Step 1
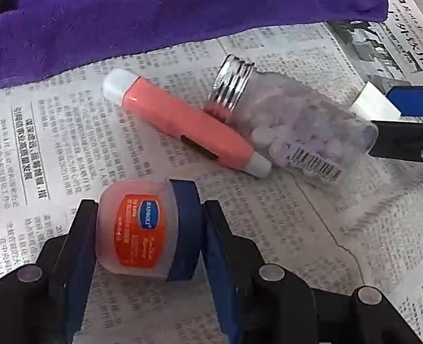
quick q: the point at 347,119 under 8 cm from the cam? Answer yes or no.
no
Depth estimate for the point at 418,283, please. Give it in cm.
15.9 cm
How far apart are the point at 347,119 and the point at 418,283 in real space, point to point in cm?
10.5 cm
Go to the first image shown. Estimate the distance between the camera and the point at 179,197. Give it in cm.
11.5 cm
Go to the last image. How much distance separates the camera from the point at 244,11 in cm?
18.6 cm
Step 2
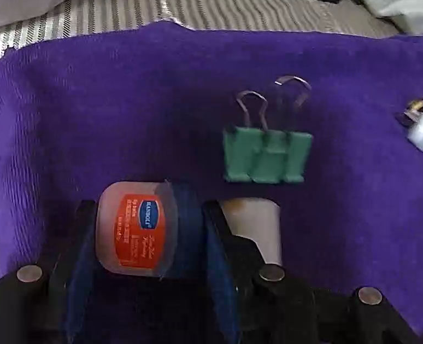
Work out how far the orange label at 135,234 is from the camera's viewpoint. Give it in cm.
10.7 cm
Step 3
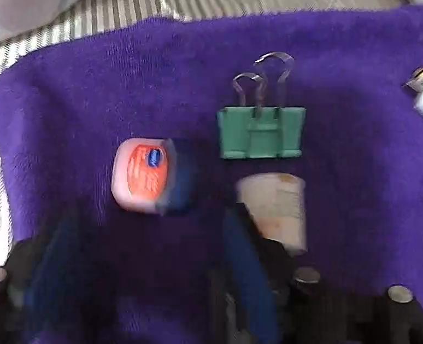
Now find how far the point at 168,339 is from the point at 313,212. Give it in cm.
9.3 cm
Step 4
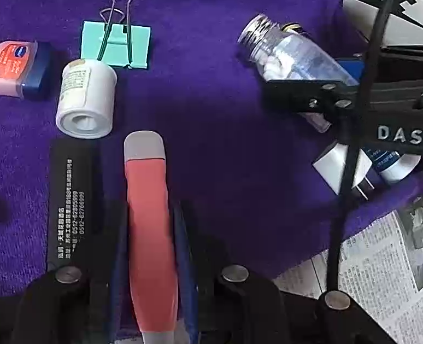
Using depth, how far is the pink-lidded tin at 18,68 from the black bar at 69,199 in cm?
7.7 cm
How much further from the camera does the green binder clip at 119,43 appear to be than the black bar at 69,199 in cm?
4.6 cm
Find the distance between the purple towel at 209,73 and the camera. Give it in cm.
22.0 cm
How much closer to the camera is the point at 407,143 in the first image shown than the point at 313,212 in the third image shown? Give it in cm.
2.4 cm
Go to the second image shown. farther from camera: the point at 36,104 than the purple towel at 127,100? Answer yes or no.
no
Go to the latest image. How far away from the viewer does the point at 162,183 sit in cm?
12.6 cm
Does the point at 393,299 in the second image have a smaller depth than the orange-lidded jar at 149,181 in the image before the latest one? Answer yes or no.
no
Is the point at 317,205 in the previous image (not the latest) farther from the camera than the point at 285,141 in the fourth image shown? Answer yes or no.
no
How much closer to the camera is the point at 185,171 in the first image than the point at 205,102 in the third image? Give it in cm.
2.9 cm
